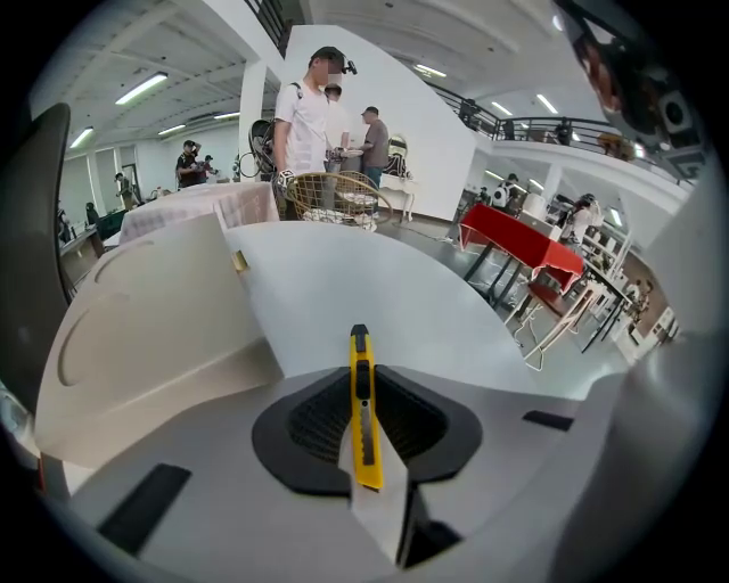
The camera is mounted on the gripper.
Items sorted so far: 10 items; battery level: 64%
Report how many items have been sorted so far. 10 items
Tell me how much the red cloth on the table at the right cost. Can't tell from the photo
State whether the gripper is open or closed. Closed, or nearly so
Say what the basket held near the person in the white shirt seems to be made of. Wicker or a similar woven material
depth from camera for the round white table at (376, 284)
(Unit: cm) 19.3 centimetres.
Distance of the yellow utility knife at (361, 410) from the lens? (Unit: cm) 9.3 centimetres.
